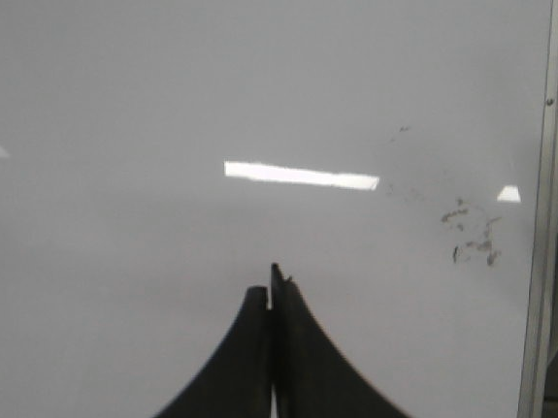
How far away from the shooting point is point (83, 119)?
1.341 feet

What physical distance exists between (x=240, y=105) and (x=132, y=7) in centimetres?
12.6

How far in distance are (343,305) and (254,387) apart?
357 millimetres

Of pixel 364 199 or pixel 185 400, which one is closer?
pixel 185 400

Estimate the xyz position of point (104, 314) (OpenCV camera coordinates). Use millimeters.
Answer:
(-151, 91, 416)

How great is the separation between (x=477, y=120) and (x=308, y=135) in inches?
5.78

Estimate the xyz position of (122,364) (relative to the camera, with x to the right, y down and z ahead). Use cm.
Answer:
(-13.5, 13.4, 41.8)

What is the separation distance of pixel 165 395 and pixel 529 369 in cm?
31.4

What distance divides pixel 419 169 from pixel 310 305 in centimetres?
15.2

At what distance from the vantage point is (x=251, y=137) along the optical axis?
0.41 metres

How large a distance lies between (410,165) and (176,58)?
22.4cm

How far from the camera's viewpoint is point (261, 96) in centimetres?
41.2

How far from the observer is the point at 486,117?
1.372 ft

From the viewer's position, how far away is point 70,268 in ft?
1.36

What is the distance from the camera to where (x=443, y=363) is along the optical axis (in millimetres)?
426

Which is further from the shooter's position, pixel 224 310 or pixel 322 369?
pixel 224 310

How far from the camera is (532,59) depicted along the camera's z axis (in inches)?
16.46

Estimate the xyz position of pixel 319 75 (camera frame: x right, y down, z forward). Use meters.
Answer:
(0.035, -0.116, 0.413)

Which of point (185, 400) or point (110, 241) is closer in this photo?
point (185, 400)

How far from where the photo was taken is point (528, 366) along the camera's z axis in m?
0.42

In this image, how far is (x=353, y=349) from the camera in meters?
0.42
